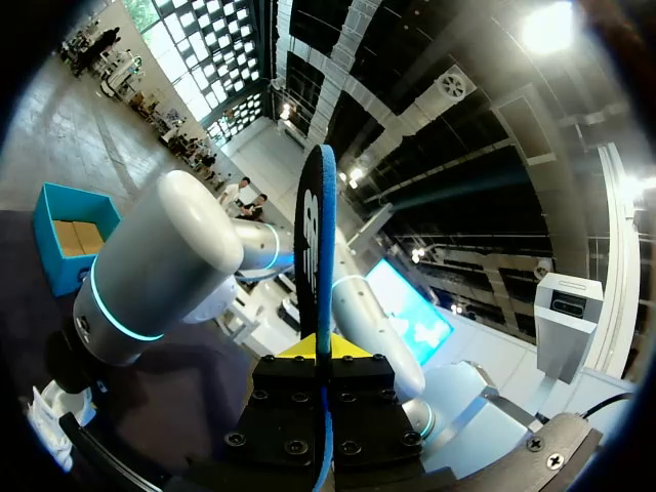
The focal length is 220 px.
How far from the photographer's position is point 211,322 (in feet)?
2.960

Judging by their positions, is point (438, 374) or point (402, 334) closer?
point (438, 374)

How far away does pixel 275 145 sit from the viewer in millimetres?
8385

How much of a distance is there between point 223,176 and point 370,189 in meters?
5.821

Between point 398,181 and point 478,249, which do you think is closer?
point 478,249

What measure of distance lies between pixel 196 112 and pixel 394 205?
8.330 meters

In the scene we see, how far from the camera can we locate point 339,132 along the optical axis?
22.327 feet

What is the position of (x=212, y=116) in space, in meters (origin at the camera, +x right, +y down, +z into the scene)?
(-4.579, -5.440, 6.620)

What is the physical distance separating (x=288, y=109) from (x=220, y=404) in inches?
376.52

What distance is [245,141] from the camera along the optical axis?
820.3 centimetres

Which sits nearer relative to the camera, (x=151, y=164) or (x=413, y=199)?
(x=151, y=164)

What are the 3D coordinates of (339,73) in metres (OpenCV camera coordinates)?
(0.349, -4.588, 4.195)

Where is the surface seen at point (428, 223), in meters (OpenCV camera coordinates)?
(3.431, -0.910, 6.646)

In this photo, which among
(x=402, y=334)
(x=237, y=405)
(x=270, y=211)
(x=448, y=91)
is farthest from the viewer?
(x=270, y=211)

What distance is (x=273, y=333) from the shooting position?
2.988 metres

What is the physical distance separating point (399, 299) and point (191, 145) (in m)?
8.643

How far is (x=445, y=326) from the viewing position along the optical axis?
67.60 inches

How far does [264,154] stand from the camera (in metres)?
8.297

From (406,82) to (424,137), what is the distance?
1.538 metres

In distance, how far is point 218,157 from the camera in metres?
7.638

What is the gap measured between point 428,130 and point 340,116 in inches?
121.41

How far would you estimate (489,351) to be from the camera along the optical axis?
5.321ft

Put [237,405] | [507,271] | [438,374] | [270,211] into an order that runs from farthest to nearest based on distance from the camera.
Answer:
1. [270,211]
2. [507,271]
3. [237,405]
4. [438,374]
